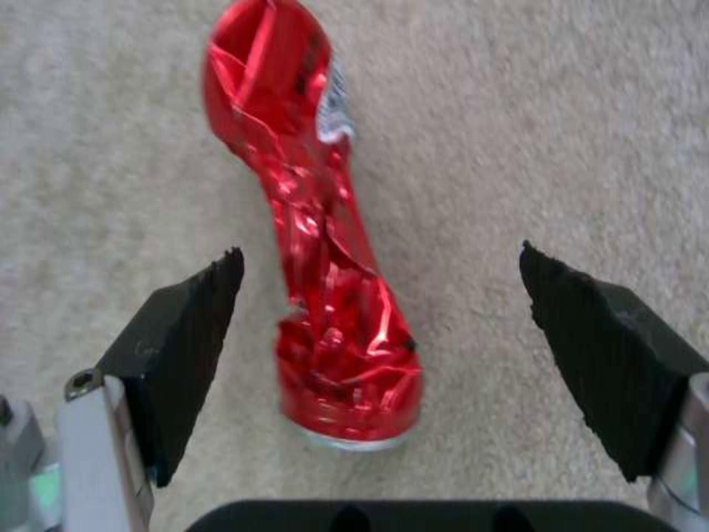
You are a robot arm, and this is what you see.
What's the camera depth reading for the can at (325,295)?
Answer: 11.4cm
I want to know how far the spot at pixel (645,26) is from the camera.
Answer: 15.0cm
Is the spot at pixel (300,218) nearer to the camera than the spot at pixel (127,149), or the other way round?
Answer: the spot at pixel (300,218)
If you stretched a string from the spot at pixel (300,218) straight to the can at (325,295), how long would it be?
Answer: 2.0cm
